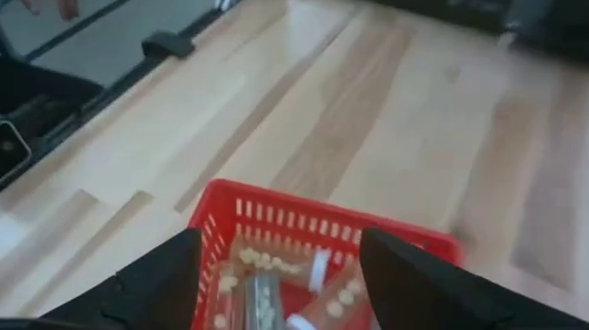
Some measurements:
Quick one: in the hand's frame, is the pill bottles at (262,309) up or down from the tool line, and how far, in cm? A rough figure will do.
10 centimetres down

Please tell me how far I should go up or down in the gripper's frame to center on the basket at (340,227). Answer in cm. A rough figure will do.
6 centimetres down

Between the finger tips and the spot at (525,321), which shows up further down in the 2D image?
the spot at (525,321)

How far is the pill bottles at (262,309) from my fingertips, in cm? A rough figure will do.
about 14 centimetres

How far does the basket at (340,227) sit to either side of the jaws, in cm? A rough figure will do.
5 centimetres to the right

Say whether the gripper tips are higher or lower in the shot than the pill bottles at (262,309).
higher

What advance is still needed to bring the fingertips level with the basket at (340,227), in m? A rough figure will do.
about 0.12 metres

